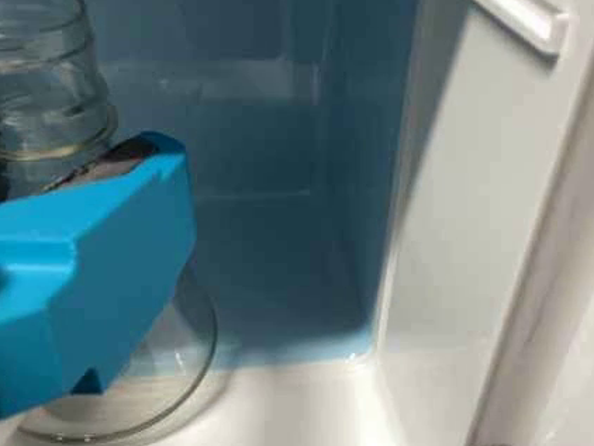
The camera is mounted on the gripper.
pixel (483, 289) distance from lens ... 6.0 in.
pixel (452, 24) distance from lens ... 6.7 in.
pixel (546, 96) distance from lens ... 4.9 in.
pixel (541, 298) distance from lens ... 5.3 in.
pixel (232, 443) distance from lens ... 8.3 in.
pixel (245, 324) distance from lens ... 10.1 in.
